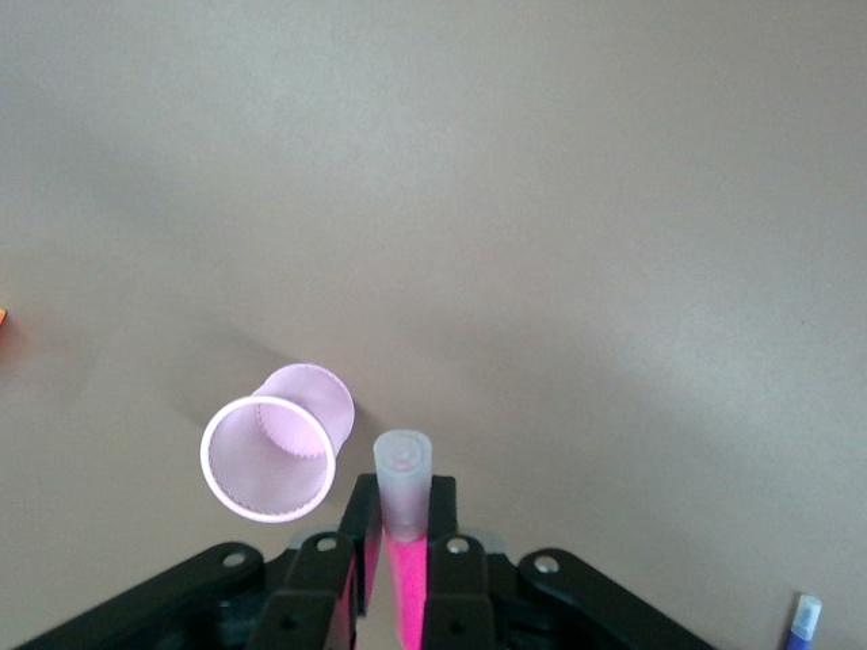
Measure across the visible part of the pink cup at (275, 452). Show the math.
Actual size ≈ 12.1 cm
Edges: (216, 494), (351, 401)
Apparent size = √((351 − 216)² + (494 − 401)²) = 164 px
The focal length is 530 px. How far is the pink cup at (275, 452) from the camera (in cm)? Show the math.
Distance = focal length × actual size ÷ apparent size = 530 × 12.1 ÷ 164 = 39.1 cm
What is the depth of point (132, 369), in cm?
43.6
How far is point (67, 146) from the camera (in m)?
0.40
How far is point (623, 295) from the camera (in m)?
0.41
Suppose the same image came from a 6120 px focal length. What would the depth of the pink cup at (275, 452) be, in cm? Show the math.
Distance = focal length × actual size ÷ apparent size = 6120 × 12.1 ÷ 164 = 451.5 cm
